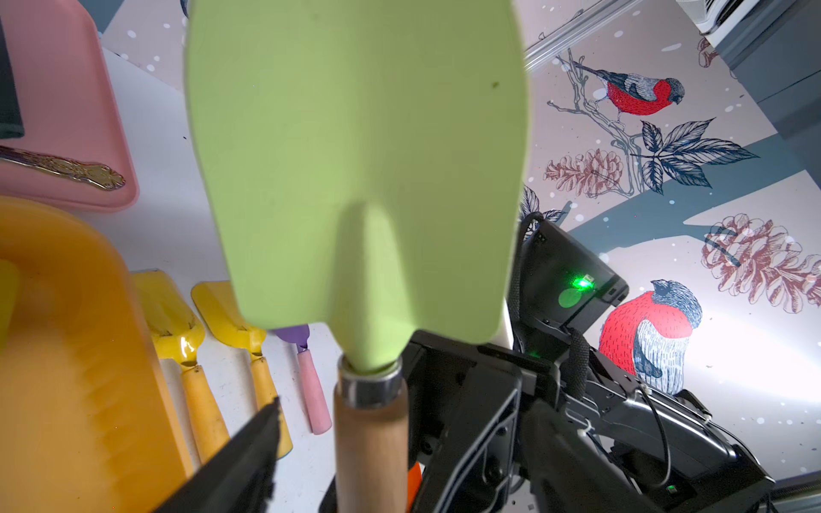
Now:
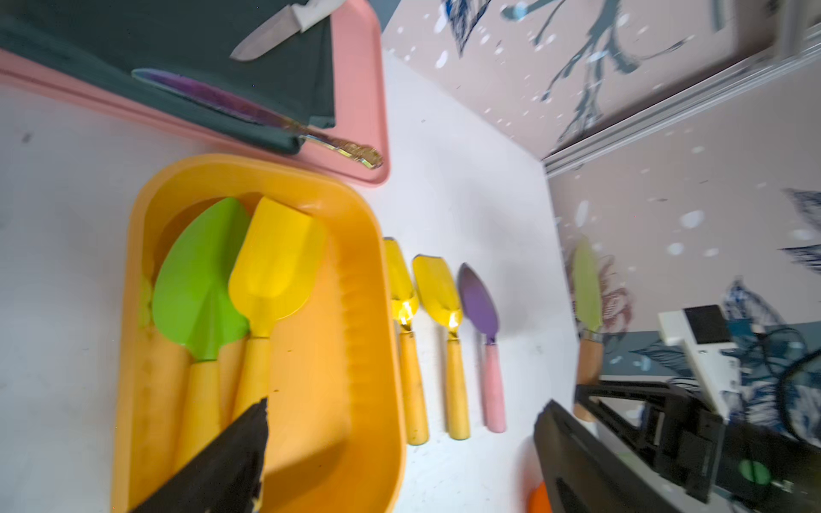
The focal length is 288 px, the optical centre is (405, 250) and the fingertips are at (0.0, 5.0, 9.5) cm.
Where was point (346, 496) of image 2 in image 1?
out of view
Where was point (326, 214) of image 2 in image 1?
[23, 252]
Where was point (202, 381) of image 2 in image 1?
out of view
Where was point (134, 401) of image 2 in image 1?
out of view
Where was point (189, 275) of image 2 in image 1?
out of view
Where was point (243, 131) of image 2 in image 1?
out of view
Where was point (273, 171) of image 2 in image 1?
out of view
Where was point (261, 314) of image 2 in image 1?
out of view
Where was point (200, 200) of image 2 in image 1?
out of view
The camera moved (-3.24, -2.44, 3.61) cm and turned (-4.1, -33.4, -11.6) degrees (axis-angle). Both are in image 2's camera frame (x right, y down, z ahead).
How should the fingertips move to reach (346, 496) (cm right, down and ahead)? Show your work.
Same point in image 1: out of view, so can't triangulate
Depth by eye ≈ 21.3 cm
Right of the camera ≈ -4.4 cm
Down from the camera ≈ 17.1 cm
Offset = (right, down, depth) − fingertips = (-4.4, 17.1, 21.3) − (0.0, 5.0, 9.5) = (-4.4, 12.1, 11.8) cm
If I closed now, would that point be between the fingertips? no
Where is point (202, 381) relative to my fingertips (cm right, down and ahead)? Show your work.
Same point in image 1: out of view, so can't triangulate
Depth by eye ≈ 18.5 cm
Right of the camera ≈ -13.1 cm
Down from the camera ≈ 7.9 cm
Offset = (right, down, depth) − fingertips = (-13.1, 7.9, 18.5) − (0.0, 5.0, 9.5) = (-13.1, 2.9, 9.0) cm
If I closed now, would that point be between the fingertips? no
